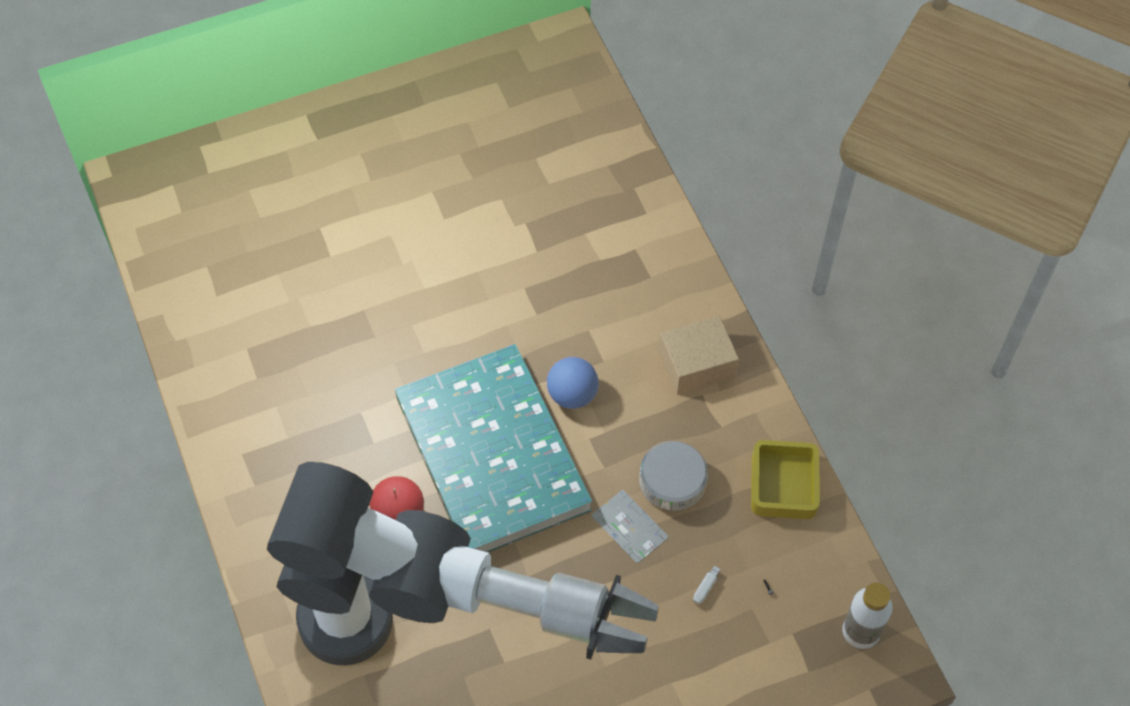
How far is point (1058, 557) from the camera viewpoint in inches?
123.68

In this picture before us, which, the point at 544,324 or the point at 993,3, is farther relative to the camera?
the point at 993,3

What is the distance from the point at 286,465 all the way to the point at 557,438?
34.6 centimetres

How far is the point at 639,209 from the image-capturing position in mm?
2393

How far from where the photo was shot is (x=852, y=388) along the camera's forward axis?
10.861 ft

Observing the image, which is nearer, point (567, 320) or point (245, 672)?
point (567, 320)

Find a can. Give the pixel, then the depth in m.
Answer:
(673, 475), 2.155 m

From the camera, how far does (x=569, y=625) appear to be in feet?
5.983

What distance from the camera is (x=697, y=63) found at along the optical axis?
369.7 cm

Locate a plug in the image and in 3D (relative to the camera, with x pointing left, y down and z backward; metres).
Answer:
[705, 586], at (-0.171, 0.284, -2.107)

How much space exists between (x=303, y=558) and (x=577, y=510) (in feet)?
1.486

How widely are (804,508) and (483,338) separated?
48.0 cm

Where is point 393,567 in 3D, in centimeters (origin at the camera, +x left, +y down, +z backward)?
(18.2, 22.7, -184.0)

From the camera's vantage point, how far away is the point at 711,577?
6.932 ft

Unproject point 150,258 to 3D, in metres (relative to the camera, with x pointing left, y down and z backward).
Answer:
(0.562, -0.129, -2.350)

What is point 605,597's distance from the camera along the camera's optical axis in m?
1.845

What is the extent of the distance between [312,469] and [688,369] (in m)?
0.589

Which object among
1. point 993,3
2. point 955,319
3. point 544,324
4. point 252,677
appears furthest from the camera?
point 993,3

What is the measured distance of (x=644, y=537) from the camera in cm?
215.0
